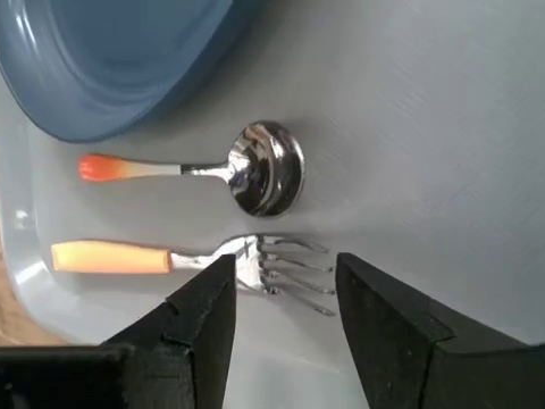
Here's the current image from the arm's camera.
### what is distance between the surface at x=309, y=69 and the surface at x=101, y=211
156 mm

### what is distance between the surface at x=419, y=78 and the surface at x=44, y=183
260 mm

### what is distance between the surface at x=66, y=125 and the surface at x=139, y=326
149 mm

### between the surface at x=419, y=78 and the surface at x=309, y=69 which is further from camera
the surface at x=309, y=69

### Which object lies further away from the lens, the surface at x=66, y=125 or the surface at x=261, y=28?
the surface at x=66, y=125

### Tell me the distance from the viewpoint to the surface at x=44, y=183.
261 mm

### distance from camera to the surface at x=139, y=326?
62 mm

### What's the depth of the surface at x=101, y=211 in this frame?
220 mm

